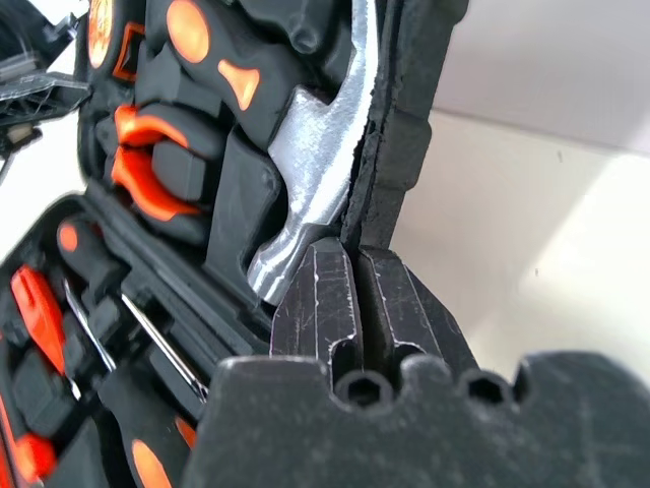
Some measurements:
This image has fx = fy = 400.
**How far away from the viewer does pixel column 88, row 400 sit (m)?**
0.173

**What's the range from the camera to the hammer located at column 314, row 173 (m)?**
0.102

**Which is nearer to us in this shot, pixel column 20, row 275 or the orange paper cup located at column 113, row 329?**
No orange paper cup in view

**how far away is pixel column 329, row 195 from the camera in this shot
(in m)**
0.098

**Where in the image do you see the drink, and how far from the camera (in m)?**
No drink in this image

